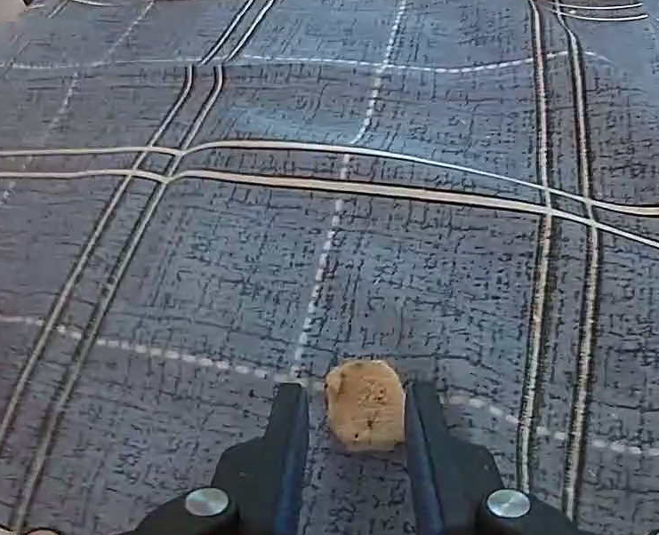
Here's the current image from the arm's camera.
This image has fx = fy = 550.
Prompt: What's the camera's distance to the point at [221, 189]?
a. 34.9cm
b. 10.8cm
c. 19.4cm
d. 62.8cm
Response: c

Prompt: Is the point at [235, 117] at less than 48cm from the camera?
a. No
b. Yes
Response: b

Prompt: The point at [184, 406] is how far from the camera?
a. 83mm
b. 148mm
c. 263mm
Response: b

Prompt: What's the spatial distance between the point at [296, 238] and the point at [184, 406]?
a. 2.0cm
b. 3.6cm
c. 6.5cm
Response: c

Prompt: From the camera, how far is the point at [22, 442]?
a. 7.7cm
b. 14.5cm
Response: b

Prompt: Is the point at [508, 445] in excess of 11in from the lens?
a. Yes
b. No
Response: b

